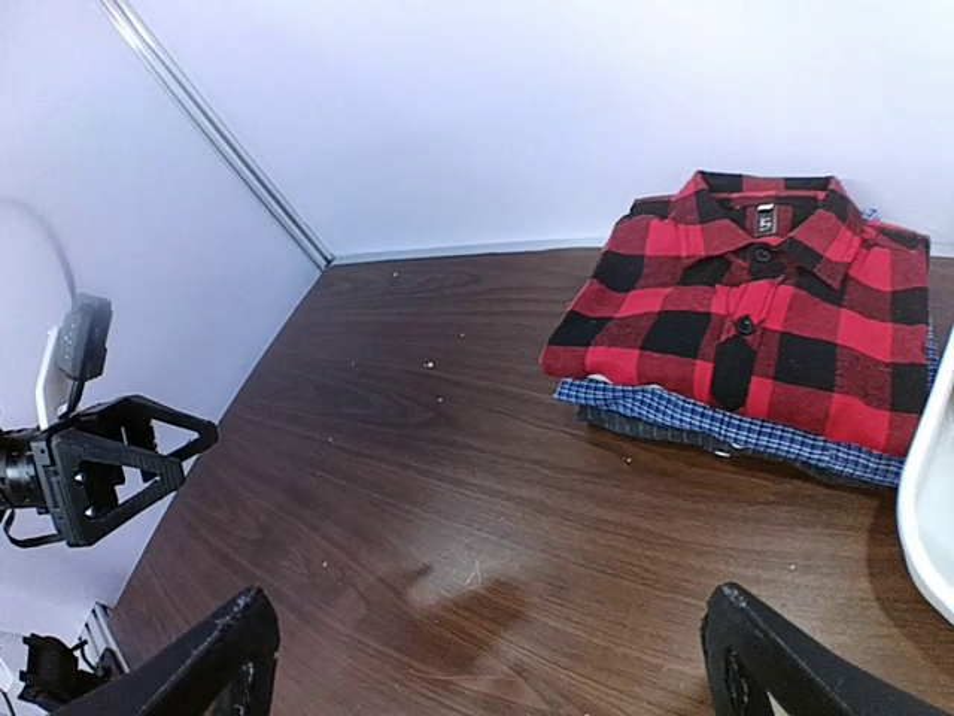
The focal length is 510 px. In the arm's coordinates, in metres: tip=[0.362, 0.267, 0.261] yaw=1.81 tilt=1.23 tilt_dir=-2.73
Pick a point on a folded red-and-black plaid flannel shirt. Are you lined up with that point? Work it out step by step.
Folded red-and-black plaid flannel shirt: pixel (744, 319)
Going straight down, the gripper lands at: (671, 694)
Gap right in the picture ≈ 0.104 m
Gap up in the picture ≈ 0.188 m
Picture right, in the arm's axes = (cos(yaw), sin(yaw)) = (cos(1.81), sin(1.81)) = (-0.237, 0.972)
Picture up, in the arm's axes = (-sin(yaw), cos(yaw)) = (-0.972, -0.237)
Move = gap right × picture right + gap up × picture up = 0.104 × (-0.237, 0.972) + 0.188 × (-0.972, -0.237) = (-0.207, 0.057) m
Target = tip + move = (0.362, 0.267) + (-0.207, 0.057) = (0.155, 0.324) m
Distance to move = √((-0.207)² + 0.057²) = 0.215 m
Lined up (within 0.02 m)? 0.215 ≥ 0.02, so no
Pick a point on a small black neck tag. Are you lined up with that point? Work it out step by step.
Small black neck tag: pixel (766, 220)
Going straight down, the gripper lands at: (671, 694)
Gap right in the picture ≈ 0.166 m
Gap up in the picture ≈ 0.288 m
Picture right, in the arm's axes = (cos(yaw), sin(yaw)) = (cos(1.81), sin(1.81)) = (-0.237, 0.972)
Picture up, in the arm's axes = (-sin(yaw), cos(yaw)) = (-0.972, -0.237)
Move = gap right × picture right + gap up × picture up = 0.166 × (-0.237, 0.972) + 0.288 × (-0.972, -0.237) = (-0.319, 0.093) m
Target = tip + move = (0.362, 0.267) + (-0.319, 0.093) = (0.043, 0.360) m
Distance to move = √((-0.319)² + 0.093²) = 0.332 m
Lined up (within 0.02 m)? 0.332 ≥ 0.02, so no
